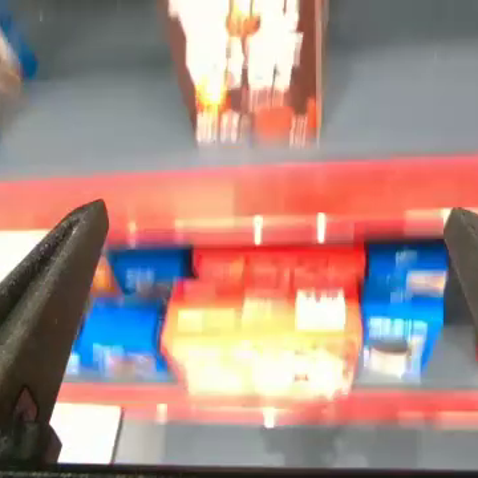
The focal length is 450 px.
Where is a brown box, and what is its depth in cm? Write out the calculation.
Pixel: (246, 41)
Edge pixels: (177, 73), (321, 73)
Apparent size = 321 − 177 = 144 px
Physical size ≈ 8.8 cm
Depth = focal length × physical size ÷ apparent size = 450 × 8.8 ÷ 144 = 27.5 cm
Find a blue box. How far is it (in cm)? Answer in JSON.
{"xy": [116, 353], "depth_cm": 63.7}
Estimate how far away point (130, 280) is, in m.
0.682
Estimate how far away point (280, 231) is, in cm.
31.1
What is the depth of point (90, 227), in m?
0.117
